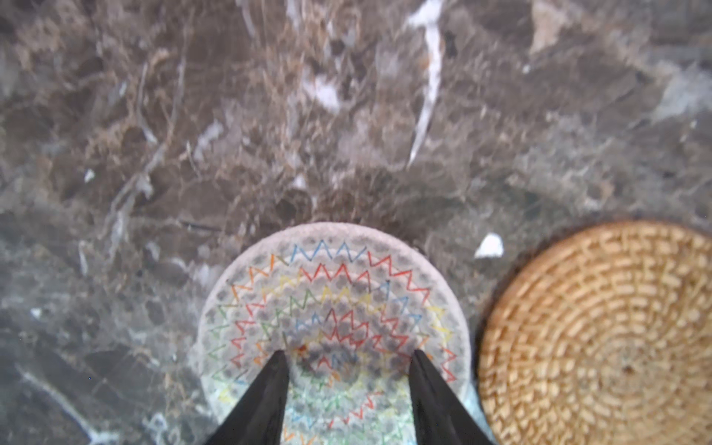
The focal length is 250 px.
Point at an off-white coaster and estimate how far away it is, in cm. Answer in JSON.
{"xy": [335, 277], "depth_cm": 9.2}
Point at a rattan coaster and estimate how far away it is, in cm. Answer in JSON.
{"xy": [601, 331], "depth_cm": 9.3}
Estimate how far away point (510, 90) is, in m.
0.09
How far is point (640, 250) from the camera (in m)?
0.09
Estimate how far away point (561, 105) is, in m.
0.09
